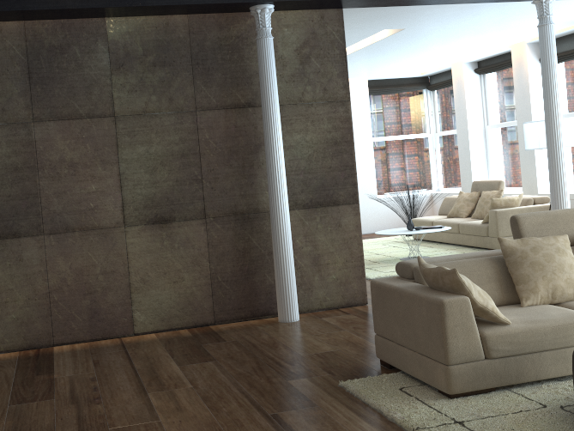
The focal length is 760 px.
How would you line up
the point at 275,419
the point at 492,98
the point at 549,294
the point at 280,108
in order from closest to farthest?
the point at 275,419 < the point at 549,294 < the point at 280,108 < the point at 492,98

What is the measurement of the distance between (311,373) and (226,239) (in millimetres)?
2184

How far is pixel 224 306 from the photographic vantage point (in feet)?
23.4

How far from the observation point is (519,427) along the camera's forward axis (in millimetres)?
3931

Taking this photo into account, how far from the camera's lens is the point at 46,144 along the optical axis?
260 inches

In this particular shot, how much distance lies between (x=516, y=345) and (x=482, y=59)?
9888mm

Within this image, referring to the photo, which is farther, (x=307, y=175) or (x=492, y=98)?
(x=492, y=98)

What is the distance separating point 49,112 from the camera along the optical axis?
21.6 ft

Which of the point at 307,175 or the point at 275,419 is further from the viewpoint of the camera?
the point at 307,175

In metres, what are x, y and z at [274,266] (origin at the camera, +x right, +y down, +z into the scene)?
(-0.11, 0.47, 7.03)

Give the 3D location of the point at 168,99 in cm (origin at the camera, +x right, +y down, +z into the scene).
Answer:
(-109, -107, 691)

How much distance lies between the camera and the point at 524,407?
13.8 feet

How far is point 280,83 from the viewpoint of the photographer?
723 centimetres

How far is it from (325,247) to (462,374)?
312 centimetres

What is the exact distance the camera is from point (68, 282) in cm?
670

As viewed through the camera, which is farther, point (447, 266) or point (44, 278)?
point (44, 278)

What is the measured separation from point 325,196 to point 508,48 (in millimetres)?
6397

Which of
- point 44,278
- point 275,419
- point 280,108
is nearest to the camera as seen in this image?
point 275,419

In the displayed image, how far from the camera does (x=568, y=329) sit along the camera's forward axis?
4609 millimetres

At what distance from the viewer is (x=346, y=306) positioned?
24.6ft

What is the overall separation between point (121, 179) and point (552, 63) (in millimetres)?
4420

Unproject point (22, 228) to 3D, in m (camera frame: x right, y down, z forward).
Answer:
(-2.33, 0.12, 6.56)

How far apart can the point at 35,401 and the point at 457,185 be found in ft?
37.0
